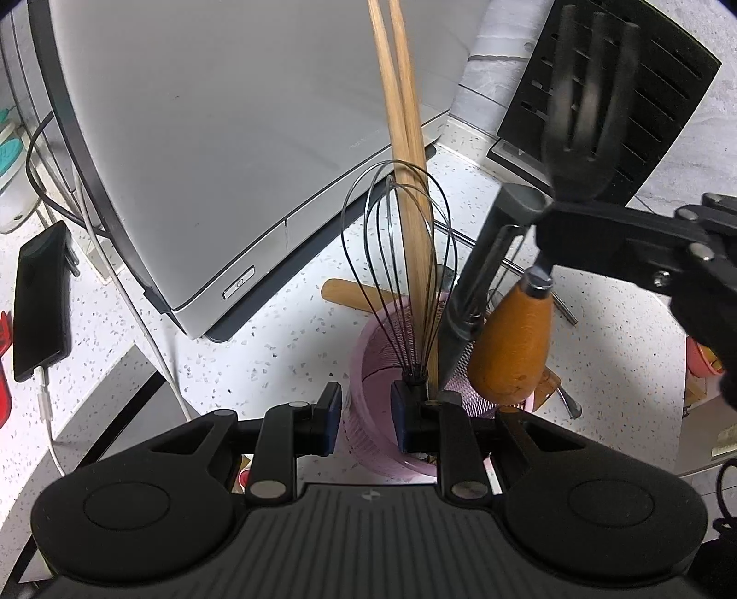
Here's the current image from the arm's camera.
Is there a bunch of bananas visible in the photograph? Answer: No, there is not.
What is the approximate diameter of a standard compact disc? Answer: Approximately 12 centimetres.
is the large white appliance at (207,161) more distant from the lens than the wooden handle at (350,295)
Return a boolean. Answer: false
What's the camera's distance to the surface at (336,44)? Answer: 14.3 centimeters
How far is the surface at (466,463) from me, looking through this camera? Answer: 7.0 centimeters
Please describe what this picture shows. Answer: The picture shows black gripper fingers positioned at a pink container of kitchen utensils on a speckled white countertop, beside a large grey appliance.
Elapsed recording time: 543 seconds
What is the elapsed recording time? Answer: The elapsed recording time is 543 seconds.
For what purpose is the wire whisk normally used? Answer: It is normally used to beat or blend ingredients while incorporating air.
